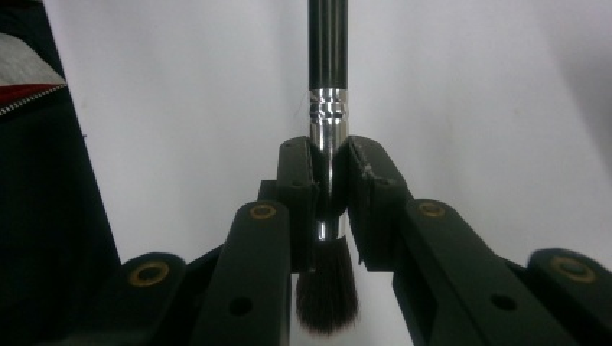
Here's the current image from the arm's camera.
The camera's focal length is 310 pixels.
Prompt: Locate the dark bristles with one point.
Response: [326, 296]

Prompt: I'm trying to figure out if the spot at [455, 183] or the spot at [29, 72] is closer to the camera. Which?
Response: spot at [455, 183]

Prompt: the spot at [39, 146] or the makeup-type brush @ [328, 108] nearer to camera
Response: makeup-type brush @ [328, 108]

